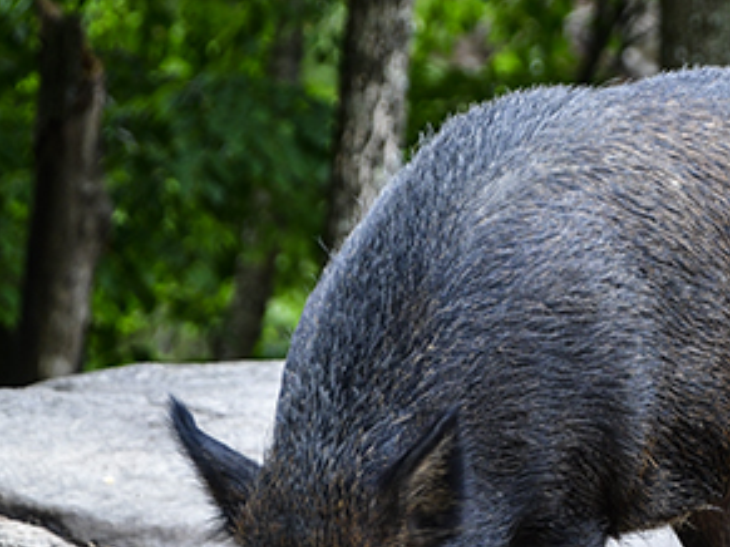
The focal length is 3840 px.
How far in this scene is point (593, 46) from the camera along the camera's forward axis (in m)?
33.4

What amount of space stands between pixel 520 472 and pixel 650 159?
136 cm

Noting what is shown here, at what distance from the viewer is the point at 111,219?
23404 millimetres

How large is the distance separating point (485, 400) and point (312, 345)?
0.44 m

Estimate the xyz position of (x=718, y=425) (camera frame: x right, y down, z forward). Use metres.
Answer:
(0.92, 0.39, 9.92)

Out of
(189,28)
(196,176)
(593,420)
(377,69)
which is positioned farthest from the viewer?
(189,28)

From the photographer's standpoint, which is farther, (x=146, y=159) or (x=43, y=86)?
(x=146, y=159)

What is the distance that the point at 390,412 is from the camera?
8.81 meters

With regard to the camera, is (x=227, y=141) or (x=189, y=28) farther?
(x=189, y=28)

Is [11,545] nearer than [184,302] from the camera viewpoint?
Yes

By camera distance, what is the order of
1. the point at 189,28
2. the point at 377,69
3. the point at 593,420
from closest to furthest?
the point at 593,420 → the point at 377,69 → the point at 189,28

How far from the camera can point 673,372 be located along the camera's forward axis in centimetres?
965

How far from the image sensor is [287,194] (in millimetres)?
25808

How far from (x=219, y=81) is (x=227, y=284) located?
230 inches

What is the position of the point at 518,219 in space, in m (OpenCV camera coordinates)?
(0.38, -0.13, 9.48)

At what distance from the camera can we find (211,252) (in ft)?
89.1

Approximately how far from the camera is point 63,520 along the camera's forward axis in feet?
51.6

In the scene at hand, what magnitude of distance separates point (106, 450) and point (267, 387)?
6.11 feet

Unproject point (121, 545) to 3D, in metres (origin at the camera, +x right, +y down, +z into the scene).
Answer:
(-0.99, 1.11, 15.70)

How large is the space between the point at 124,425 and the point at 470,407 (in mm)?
8416

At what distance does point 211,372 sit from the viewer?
62.4ft

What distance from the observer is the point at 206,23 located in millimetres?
30968

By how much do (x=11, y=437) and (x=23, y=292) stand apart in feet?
16.7
